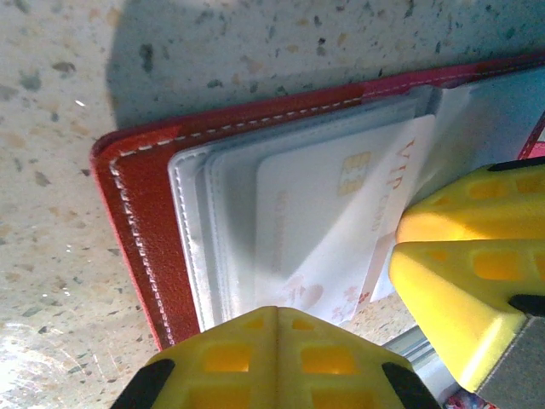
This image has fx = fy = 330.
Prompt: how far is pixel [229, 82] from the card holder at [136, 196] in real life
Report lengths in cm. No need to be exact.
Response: 3 centimeters

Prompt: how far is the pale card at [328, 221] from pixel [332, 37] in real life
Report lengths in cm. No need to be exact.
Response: 5 centimeters

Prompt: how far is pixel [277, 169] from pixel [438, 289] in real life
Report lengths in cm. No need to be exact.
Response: 6 centimeters

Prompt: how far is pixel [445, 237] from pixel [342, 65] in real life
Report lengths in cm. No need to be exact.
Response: 7 centimeters

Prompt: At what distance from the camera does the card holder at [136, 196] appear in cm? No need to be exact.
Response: 6 centimeters

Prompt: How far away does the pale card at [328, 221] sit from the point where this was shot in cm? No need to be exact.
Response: 9 centimeters

